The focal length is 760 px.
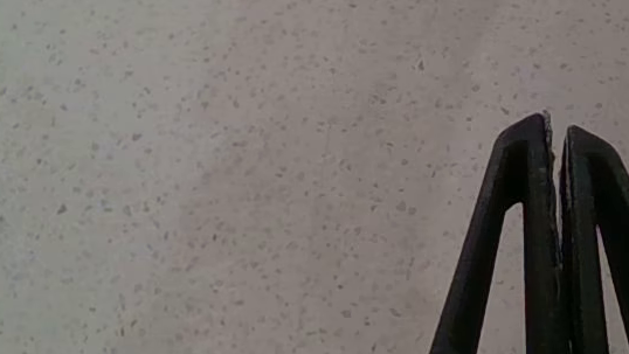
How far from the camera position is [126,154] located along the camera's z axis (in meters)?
0.386

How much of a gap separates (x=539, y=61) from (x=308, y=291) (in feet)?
0.524

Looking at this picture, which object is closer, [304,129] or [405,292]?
[405,292]

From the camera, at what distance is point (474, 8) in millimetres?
392

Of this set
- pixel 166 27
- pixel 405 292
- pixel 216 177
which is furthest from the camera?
pixel 166 27

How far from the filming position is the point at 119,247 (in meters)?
0.359

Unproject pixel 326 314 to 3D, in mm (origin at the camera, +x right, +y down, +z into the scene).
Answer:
(6, 57, 319)

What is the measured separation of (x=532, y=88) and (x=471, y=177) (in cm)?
5.9

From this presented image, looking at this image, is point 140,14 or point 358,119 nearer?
point 358,119

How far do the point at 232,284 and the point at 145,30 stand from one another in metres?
0.162

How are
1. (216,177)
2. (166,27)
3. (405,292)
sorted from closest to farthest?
(405,292) → (216,177) → (166,27)

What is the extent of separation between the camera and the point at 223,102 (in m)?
0.390

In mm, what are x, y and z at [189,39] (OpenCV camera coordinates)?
(-62, -72, 418)

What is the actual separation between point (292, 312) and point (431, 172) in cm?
8.7

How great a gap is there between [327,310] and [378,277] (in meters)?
0.025

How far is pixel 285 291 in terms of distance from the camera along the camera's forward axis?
32.9 centimetres

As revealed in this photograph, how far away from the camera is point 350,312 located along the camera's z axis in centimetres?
31.7

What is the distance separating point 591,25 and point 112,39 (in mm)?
251

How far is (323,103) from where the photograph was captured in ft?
1.240

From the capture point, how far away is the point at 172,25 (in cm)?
42.6

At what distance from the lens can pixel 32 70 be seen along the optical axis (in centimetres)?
42.8

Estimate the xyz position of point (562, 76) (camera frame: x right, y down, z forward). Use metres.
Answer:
(0.121, -0.050, 0.358)
